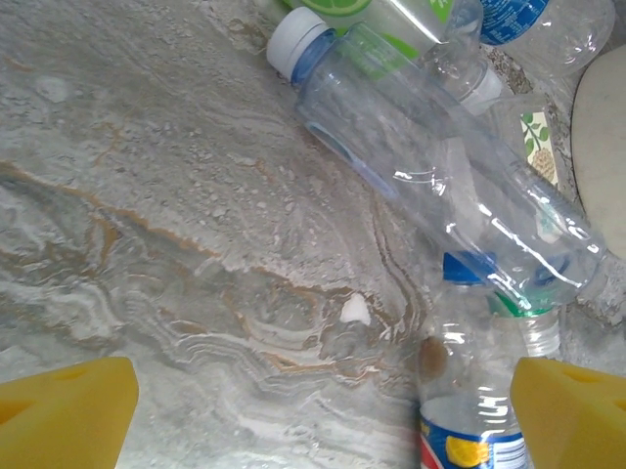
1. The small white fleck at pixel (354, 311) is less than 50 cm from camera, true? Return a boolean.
true
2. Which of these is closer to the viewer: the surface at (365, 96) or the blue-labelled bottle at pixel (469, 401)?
It's the surface at (365, 96).
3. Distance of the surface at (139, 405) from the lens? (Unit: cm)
Estimated at 16.4 cm.
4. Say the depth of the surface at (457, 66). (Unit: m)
Close to 0.208 m.
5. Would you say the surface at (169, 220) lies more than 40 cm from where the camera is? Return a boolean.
false
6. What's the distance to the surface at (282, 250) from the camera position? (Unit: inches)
The camera is 7.9 in from the surface at (282, 250).
